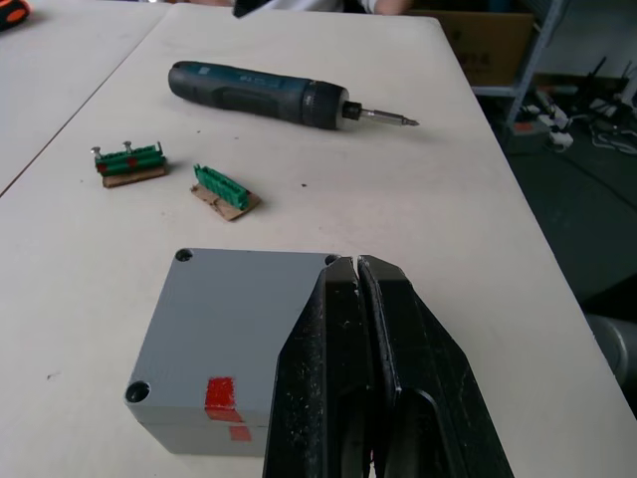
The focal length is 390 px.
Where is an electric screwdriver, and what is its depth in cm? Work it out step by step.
Pixel: (315, 104)
Edges: (168, 74), (418, 124)
Apparent span = sqrt((418 - 168)^2 + (124 - 74)^2) = 255 px
Physical span ≈ 23.7 cm
Distance from the camera = focal length * physical span / apparent span = 390 * 23.7 / 255 = 36.2 cm
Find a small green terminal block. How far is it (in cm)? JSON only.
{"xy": [233, 193], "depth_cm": 26.8}
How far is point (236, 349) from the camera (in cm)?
14.9
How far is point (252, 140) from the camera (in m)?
0.339
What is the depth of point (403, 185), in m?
0.303
